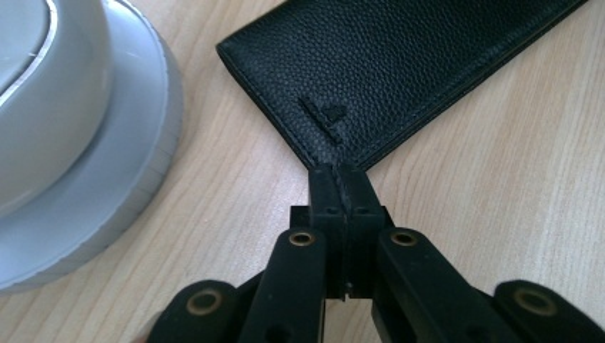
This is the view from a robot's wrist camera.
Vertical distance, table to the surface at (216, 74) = 0 cm.
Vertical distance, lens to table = 14 cm.
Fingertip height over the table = 3 cm.
